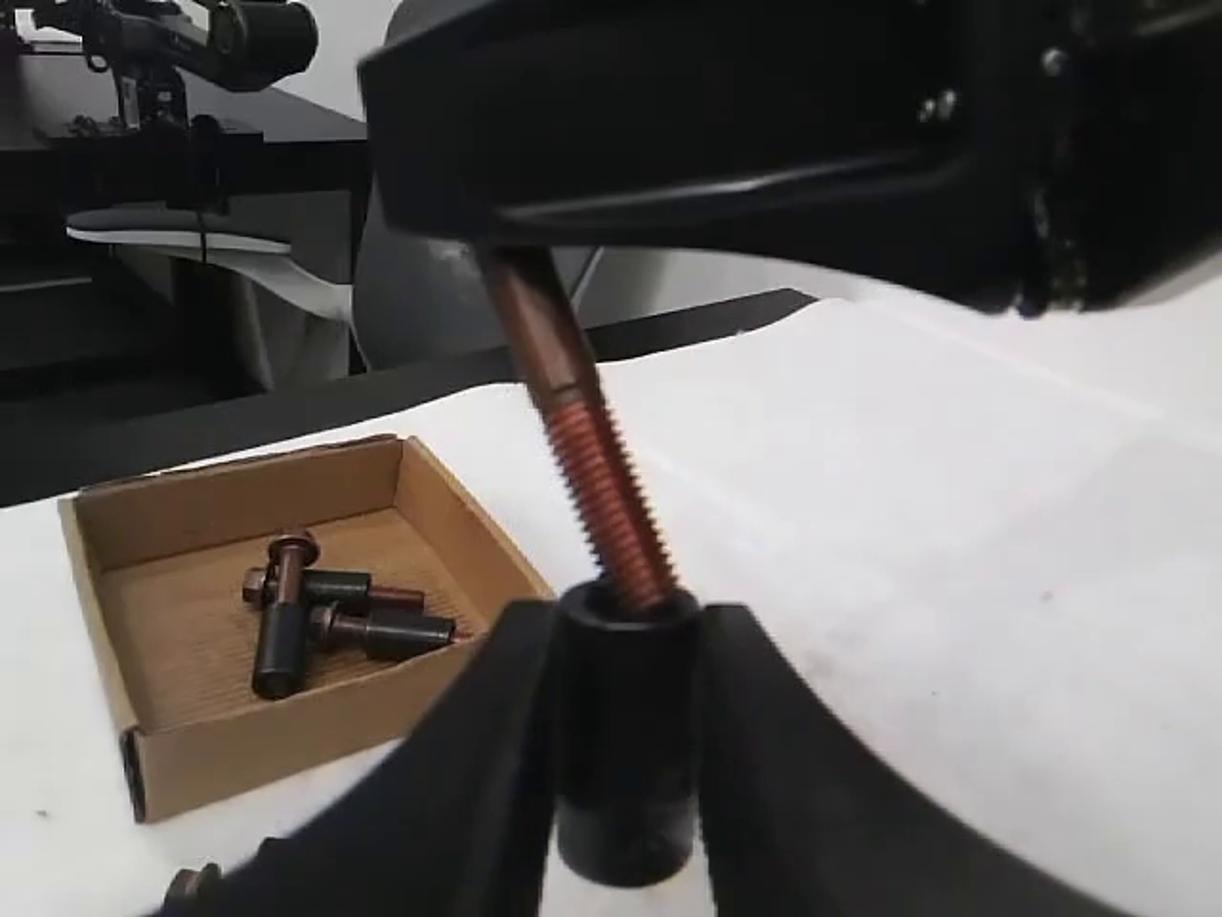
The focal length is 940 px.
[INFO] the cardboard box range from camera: 414mm
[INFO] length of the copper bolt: 47mm
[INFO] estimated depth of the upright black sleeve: 108mm
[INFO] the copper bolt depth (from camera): 111mm
